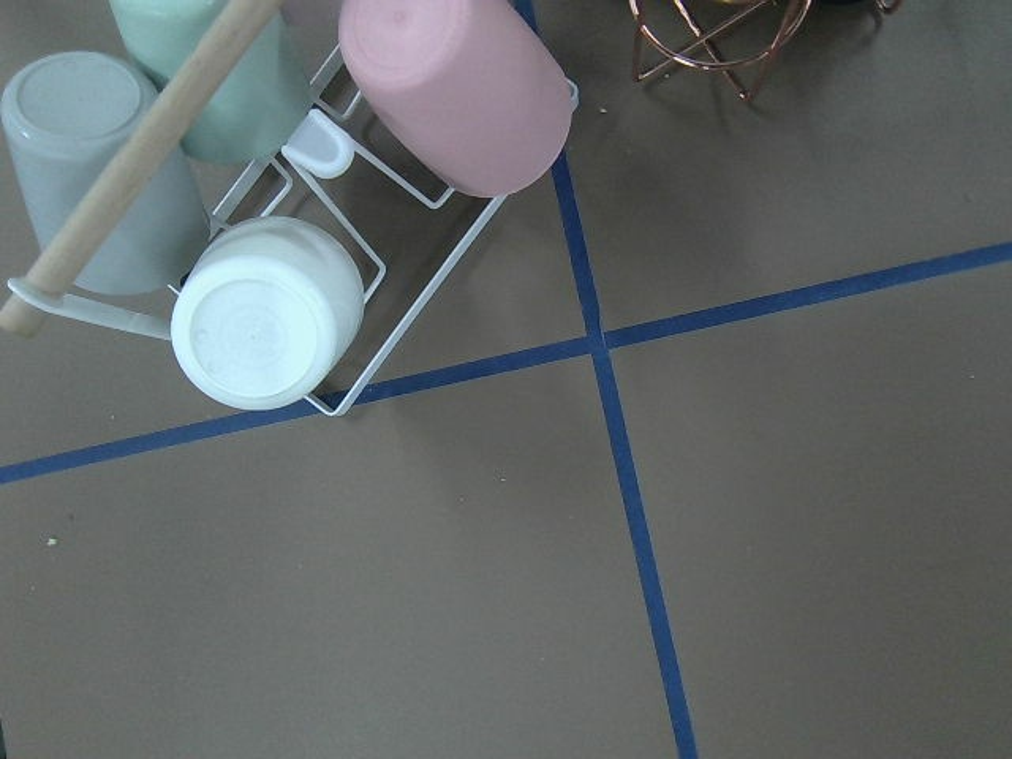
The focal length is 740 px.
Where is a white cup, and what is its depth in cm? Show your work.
Position in the image: (272, 301)
Opposite edges: (196, 267), (337, 361)
Apparent size = sqrt((337 - 196)^2 + (361 - 267)^2) = 169 px
True size ≈ 5.8 cm
Depth = focal length * true size / apparent size = 740 * 5.8 / 169 = 25.4 cm
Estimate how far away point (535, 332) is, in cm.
40.8
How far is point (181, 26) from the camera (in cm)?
27.4
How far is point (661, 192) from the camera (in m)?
0.40
